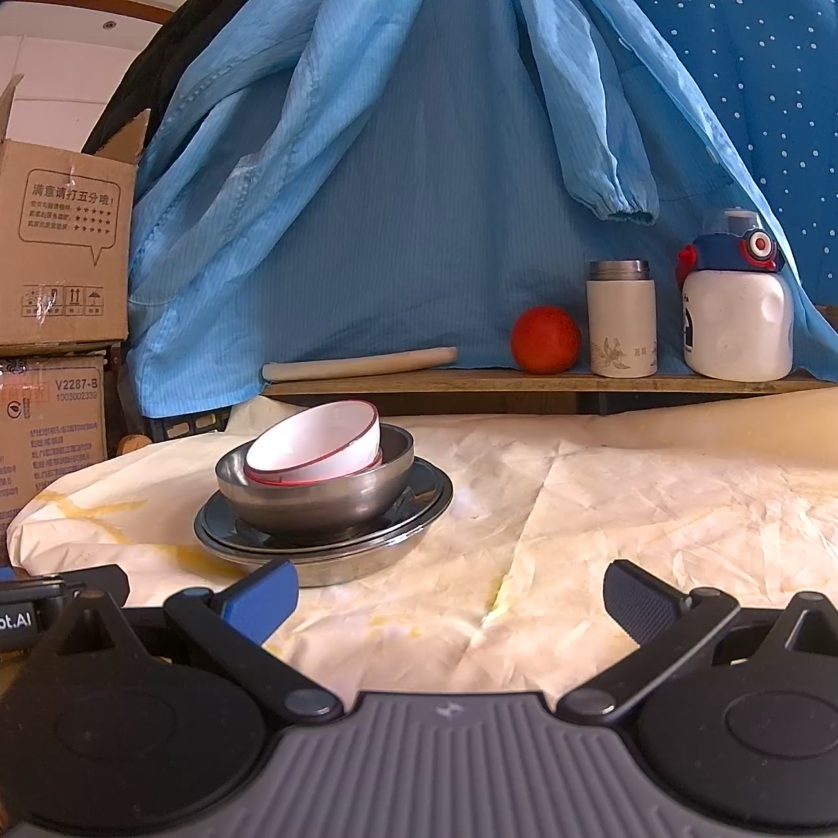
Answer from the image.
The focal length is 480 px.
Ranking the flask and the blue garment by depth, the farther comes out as the blue garment.
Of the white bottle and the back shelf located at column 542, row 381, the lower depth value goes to the white bottle.
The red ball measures 2.8 in across.
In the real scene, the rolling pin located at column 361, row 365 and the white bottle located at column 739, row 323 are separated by 15.5 in, point to point.
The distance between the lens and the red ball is 17.3 in.
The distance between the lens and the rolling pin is 20.8 in.
